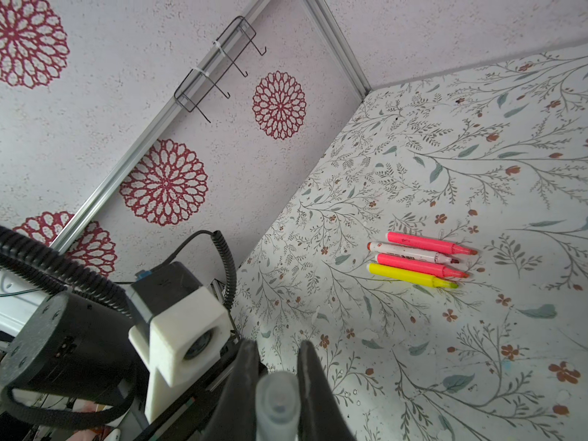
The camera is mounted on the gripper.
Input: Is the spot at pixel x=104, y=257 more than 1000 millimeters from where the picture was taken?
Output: No.
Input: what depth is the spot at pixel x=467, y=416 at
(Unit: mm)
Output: 257 millimeters.
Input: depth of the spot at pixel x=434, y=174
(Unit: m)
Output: 0.435 meters.
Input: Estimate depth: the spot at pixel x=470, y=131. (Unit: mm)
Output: 436 millimeters.
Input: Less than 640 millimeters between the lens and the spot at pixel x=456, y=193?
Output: Yes.
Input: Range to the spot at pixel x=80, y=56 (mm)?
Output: 468 millimeters.
